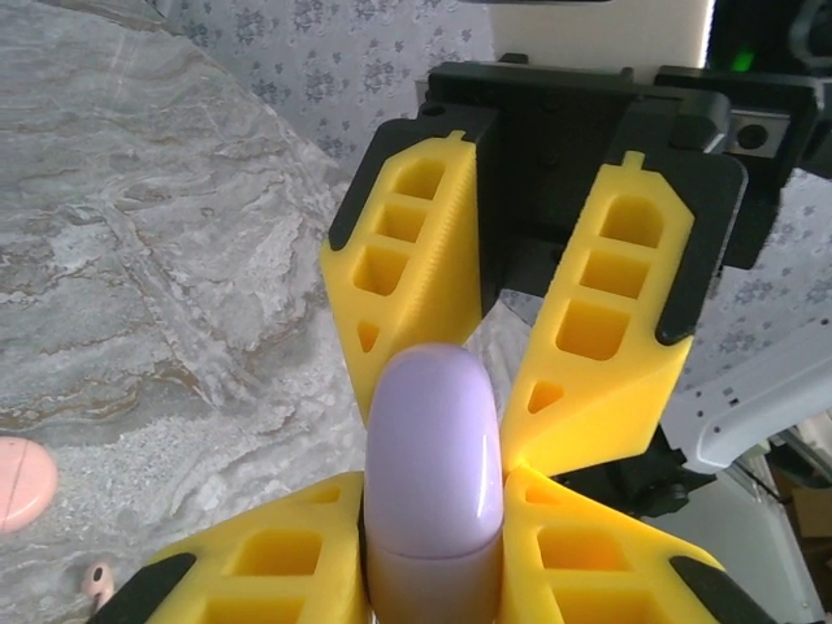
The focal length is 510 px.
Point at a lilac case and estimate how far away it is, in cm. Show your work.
Pixel: (436, 429)
Edges: (364, 483), (502, 483)
Size in pixels = 502 - 364 = 138 px
Real size ≈ 1.9 cm
Depth = focal length * real size / size in pixels = 510 * 1.9 / 138 = 7.0 cm
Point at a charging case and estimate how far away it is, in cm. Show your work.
Pixel: (433, 468)
Edges: (364, 484), (502, 484)
Size in pixels = 502 - 364 = 138 px
Real size ≈ 1.9 cm
Depth = focal length * real size / size in pixels = 510 * 1.9 / 138 = 7.0 cm
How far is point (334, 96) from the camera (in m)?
0.70
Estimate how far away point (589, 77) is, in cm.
12.2
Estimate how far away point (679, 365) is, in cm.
8.7
